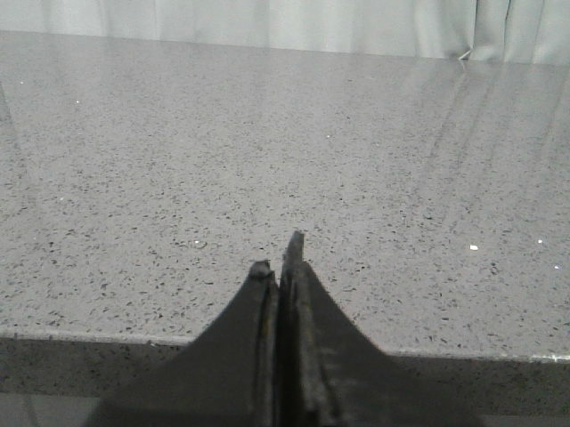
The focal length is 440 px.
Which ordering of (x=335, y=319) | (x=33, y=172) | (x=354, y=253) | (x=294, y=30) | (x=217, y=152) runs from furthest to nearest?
1. (x=294, y=30)
2. (x=217, y=152)
3. (x=33, y=172)
4. (x=354, y=253)
5. (x=335, y=319)

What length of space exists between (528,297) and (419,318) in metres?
0.06

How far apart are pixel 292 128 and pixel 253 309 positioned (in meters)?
0.34

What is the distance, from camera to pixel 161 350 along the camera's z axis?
0.19 metres

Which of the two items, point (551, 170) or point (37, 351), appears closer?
point (37, 351)

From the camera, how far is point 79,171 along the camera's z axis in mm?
314

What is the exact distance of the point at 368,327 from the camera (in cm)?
19.8

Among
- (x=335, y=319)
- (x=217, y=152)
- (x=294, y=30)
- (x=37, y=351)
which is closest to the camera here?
(x=335, y=319)

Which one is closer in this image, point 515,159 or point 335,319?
point 335,319

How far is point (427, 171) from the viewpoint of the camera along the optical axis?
0.35m

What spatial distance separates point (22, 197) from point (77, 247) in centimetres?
7.4

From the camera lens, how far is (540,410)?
197mm

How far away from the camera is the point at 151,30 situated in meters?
0.73

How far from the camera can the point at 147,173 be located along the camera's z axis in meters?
0.32

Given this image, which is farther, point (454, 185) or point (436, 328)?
point (454, 185)

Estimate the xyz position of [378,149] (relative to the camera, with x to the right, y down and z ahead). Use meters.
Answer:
(0.082, -0.039, 0.382)

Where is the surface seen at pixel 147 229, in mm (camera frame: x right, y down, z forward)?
(-81, 21, 255)

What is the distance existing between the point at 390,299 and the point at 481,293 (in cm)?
4.9

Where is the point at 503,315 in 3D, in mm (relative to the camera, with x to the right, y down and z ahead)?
(104, 58, 210)

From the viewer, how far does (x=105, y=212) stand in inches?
10.58

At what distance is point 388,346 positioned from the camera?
0.19 meters

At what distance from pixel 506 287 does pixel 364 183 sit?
12.3 cm

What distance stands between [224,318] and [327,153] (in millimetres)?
290
